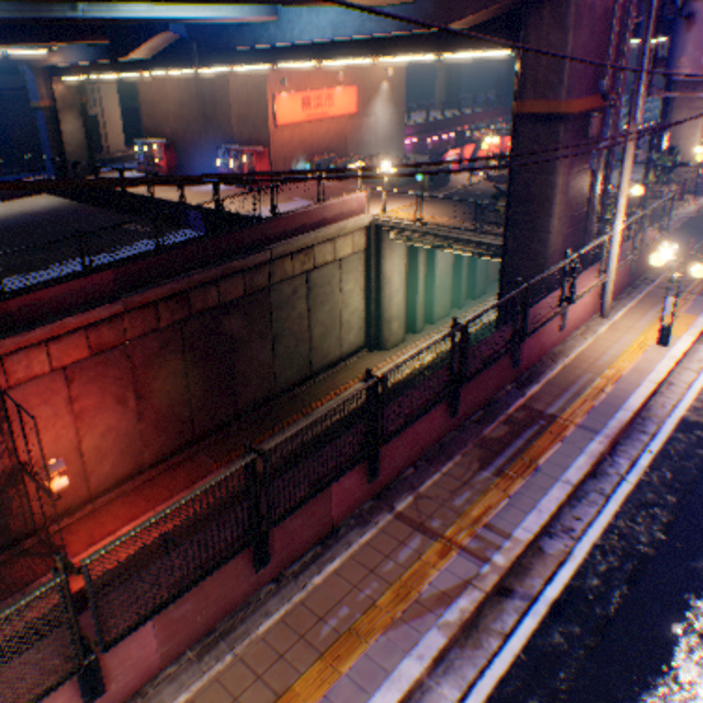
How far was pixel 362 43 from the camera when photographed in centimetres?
1895

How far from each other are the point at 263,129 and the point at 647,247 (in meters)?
19.9

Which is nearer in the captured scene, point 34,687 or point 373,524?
point 34,687

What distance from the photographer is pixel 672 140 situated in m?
26.8

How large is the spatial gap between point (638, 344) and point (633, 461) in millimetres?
4377

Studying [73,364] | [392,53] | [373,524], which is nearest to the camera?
[373,524]

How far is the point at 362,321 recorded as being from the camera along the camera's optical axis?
26950 millimetres

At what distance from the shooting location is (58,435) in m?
16.6

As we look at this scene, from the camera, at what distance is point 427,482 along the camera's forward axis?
10.2 meters

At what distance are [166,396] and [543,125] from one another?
13.8 metres

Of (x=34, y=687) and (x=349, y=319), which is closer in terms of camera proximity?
(x=34, y=687)

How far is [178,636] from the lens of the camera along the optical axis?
7091mm

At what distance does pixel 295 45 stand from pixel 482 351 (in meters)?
14.7

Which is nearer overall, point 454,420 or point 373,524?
point 373,524

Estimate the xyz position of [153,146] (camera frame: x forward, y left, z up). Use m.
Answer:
(35.27, 12.58, 13.05)

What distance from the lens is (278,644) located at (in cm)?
745

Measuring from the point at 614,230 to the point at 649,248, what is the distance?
14.5 feet

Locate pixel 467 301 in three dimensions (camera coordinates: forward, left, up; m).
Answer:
(32.88, -5.90, 2.87)

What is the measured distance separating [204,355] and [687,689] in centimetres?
1567

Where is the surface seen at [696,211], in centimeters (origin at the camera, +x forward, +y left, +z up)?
(2403, -1268, 542)

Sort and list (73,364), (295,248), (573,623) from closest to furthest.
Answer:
(573,623)
(73,364)
(295,248)

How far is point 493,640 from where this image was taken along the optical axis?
7.91 m

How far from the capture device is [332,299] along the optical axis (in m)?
24.8
